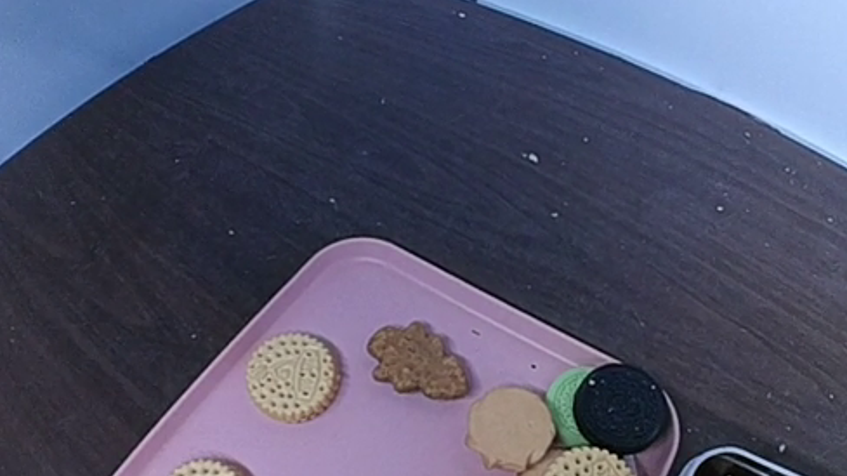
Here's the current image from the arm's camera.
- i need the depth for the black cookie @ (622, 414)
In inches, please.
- 10.6 inches or so.
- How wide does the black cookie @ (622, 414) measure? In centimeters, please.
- Somewhere near 4.5 centimeters.
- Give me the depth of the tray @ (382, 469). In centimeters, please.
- 26.0 centimeters from the camera.
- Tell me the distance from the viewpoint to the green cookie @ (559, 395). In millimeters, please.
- Roughly 286 millimeters from the viewpoint.
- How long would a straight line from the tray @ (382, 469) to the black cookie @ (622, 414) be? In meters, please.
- approx 0.116 meters
